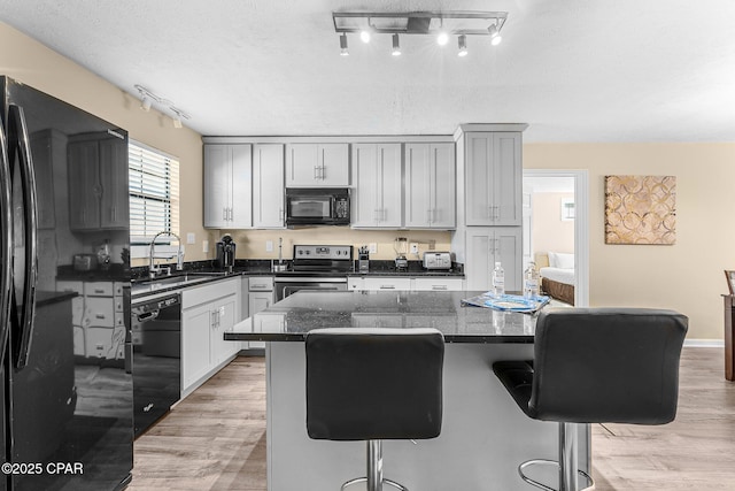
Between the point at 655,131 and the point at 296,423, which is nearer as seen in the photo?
the point at 296,423

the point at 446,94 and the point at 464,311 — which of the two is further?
the point at 446,94

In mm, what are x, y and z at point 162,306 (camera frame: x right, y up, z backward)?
(-1389, -413, -2729)

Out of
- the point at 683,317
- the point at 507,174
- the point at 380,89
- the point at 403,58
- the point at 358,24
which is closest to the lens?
the point at 683,317

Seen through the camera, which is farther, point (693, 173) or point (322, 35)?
point (693, 173)

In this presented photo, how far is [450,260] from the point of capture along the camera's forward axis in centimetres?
459

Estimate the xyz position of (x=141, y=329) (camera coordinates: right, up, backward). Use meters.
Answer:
(-1.42, -0.53, -2.53)

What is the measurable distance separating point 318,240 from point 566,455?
12.5 ft

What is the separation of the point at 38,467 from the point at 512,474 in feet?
6.15

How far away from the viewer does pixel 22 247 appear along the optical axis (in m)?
1.34

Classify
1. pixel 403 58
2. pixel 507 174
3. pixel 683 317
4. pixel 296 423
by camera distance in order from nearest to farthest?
pixel 683 317 < pixel 296 423 < pixel 403 58 < pixel 507 174

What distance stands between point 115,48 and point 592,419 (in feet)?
10.2

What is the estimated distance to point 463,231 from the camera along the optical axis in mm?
4246

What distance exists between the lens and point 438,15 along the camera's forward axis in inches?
81.7

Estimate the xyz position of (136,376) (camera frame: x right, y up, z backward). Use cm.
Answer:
(-143, -81, -249)

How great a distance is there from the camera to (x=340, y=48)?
8.14ft

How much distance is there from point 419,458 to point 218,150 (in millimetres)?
3976

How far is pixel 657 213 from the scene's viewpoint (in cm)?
481

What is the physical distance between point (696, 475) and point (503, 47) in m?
2.63

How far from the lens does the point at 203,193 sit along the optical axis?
15.2 feet

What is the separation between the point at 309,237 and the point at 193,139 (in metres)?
1.67

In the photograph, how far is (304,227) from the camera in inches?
187

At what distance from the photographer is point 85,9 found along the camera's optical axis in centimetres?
207
